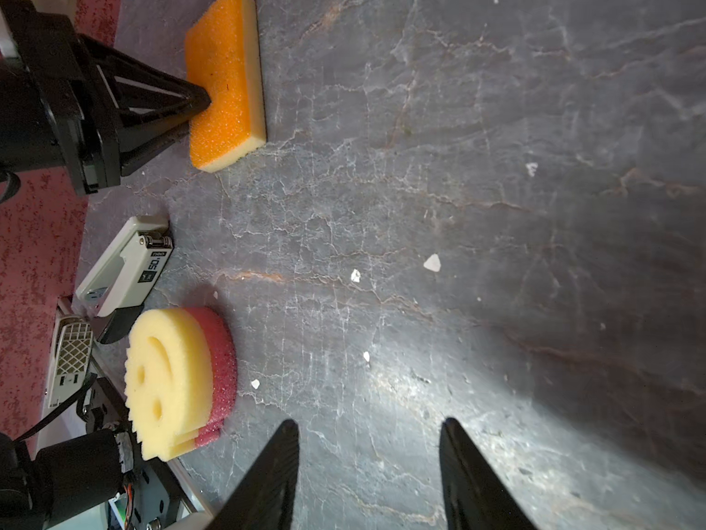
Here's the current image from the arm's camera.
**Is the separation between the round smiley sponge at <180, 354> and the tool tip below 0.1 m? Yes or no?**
no

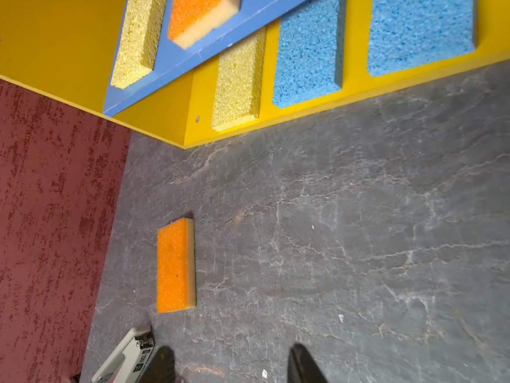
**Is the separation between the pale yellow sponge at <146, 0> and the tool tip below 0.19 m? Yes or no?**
no

